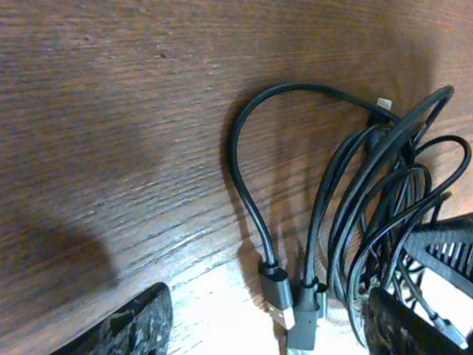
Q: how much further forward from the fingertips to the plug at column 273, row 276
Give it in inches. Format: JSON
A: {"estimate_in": 1.4}
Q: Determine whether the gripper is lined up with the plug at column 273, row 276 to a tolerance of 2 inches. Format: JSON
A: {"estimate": true}
